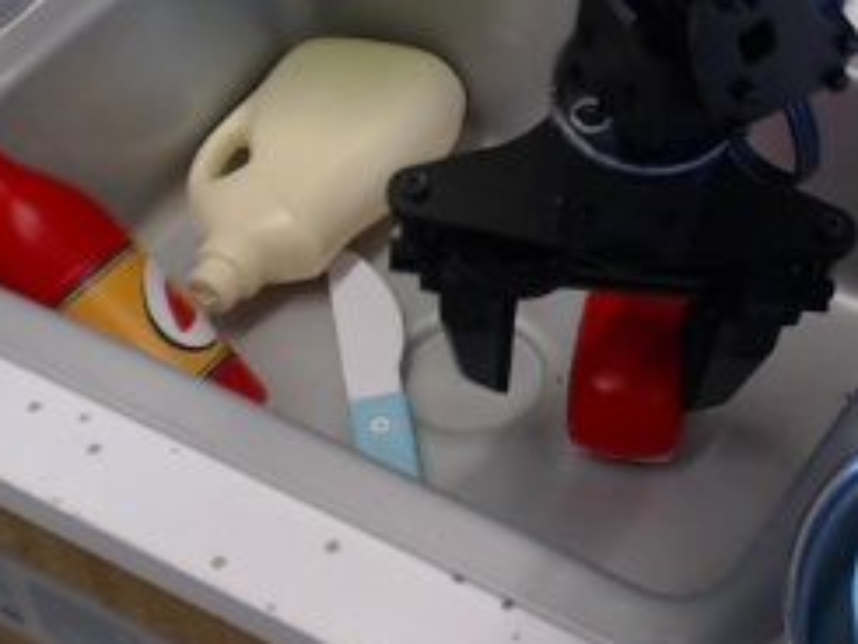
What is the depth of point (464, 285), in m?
0.465
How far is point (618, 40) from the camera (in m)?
0.401
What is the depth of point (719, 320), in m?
0.498
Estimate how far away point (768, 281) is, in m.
0.474
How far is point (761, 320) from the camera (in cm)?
47.5
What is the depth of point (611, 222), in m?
0.447
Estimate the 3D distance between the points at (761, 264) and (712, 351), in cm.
4.2
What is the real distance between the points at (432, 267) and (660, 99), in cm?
9.8
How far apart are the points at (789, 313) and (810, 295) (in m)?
0.013
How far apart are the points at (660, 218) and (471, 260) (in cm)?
4.8
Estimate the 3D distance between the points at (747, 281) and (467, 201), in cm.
6.6
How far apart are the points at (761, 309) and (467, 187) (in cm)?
7.1
